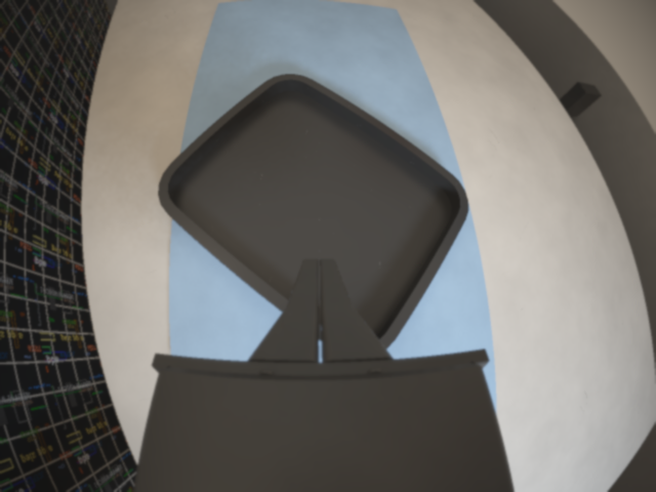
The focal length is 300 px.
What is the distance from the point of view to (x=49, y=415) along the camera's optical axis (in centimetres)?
28.9

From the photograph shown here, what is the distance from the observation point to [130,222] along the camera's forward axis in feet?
0.634

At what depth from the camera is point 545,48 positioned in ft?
5.393

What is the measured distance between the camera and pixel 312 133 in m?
0.227

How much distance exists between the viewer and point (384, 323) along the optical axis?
194 millimetres

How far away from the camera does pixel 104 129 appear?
8.31 inches

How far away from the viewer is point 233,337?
0.182 m

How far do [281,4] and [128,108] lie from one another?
0.223 meters

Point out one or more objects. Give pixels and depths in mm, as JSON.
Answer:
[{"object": "tray", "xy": [317, 200], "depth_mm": 212}]

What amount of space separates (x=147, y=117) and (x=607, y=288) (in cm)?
51.9

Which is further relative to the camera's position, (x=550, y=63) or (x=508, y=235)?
(x=550, y=63)

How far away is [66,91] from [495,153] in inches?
39.90

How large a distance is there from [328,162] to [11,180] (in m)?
0.617

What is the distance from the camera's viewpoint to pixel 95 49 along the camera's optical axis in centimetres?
70.8

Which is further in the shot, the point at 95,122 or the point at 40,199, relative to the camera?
the point at 40,199

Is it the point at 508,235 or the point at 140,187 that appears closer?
the point at 140,187

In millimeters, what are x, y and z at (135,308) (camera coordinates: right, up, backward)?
(-135, -44, -178)

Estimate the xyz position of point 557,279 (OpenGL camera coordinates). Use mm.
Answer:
(223, -32, -230)
